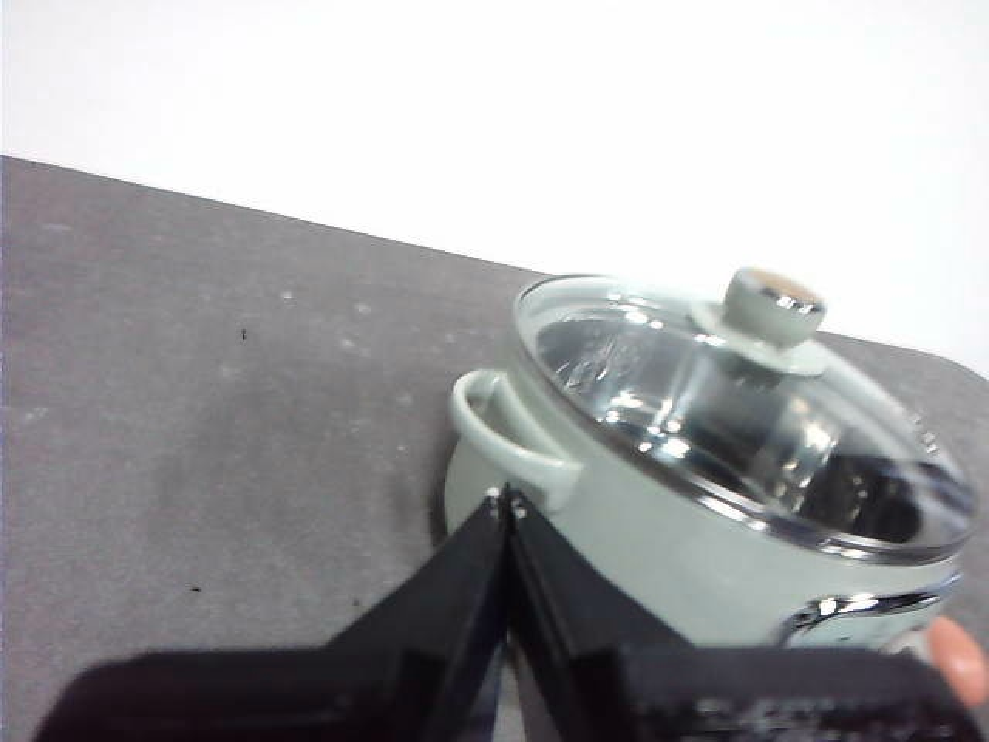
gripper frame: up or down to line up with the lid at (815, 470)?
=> It's down.
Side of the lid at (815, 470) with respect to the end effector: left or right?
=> From what I can see, right.
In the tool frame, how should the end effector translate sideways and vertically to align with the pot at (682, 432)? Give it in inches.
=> It's 4.5 in right and 4.8 in down in the gripper's frame.
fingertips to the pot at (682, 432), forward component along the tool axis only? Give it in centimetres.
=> Around 29.3 cm to go.
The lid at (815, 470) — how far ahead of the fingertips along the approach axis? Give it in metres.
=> It's 0.261 m.
